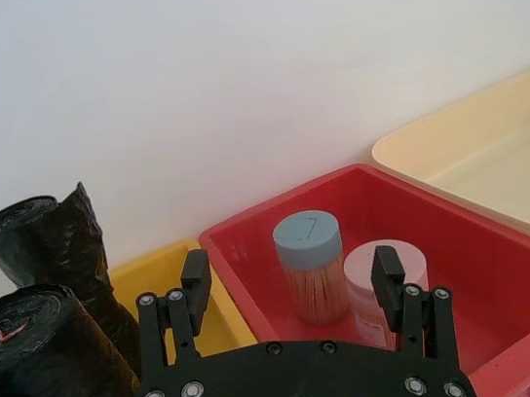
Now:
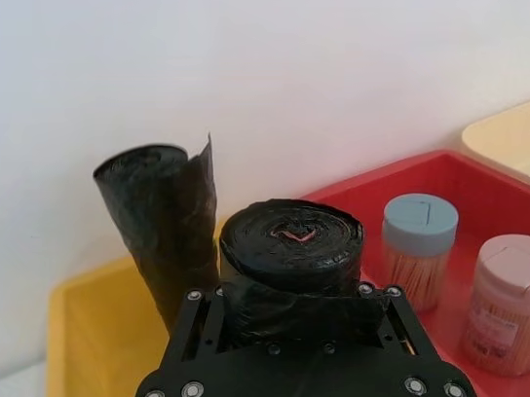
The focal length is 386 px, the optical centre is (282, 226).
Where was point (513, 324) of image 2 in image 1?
[378, 325]
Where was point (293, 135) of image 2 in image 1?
[198, 169]
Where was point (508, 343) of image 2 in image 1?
[383, 344]
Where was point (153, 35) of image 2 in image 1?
[40, 100]
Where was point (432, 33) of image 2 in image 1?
[320, 60]
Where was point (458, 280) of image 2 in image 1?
hidden
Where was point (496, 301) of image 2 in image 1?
[360, 305]
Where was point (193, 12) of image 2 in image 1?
[74, 76]
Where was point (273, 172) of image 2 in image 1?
[185, 205]
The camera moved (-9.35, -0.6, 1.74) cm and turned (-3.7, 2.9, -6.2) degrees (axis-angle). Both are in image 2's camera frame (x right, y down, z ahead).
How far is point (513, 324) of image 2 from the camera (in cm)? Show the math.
Same point in image 1: (378, 325)
Lens distortion: small
Corrected for the turn = (378, 325) rotated by (3.7, -2.9, 6.2) degrees = (347, 306)
Parallax in x = 347 - 513 = -166 px
Pixels from centre = 347 - 282 = 65 px
Depth = (focal length · move right - pixels from centre · move ahead) / parallax = (386 · (-9.35) - 65 · 1.74) / (-166) = (-3609.1 - 113.1) / (-166) = -3722.2 / (-166) = 22.4 cm
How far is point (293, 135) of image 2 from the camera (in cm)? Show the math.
Same point in image 1: (198, 169)
Lens distortion: small
Corrected for the turn = (198, 169) rotated by (3.7, -2.9, 6.2) degrees = (184, 132)
Parallax in x = 184 - 293 = -109 px
Pixels from centre = 184 - 282 = -98 px
Depth = (focal length · move right - pixels from centre · move ahead) / parallax = (386 · (-9.35) - (-98) · 1.74) / (-109) = (-3609.1 - (-170.52)) / (-109) = -3438.58 / (-109) = 31.5 cm
